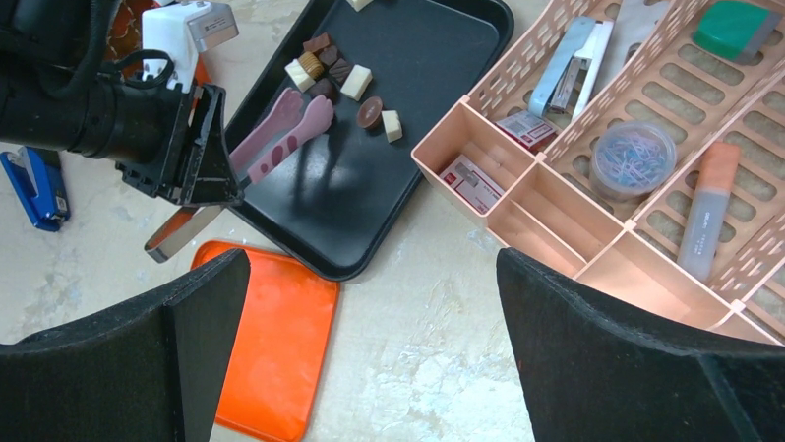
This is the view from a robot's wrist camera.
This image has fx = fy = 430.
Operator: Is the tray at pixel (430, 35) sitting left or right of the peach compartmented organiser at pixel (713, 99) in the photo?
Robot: Left.
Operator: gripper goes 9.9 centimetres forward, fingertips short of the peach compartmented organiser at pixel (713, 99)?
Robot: Yep.
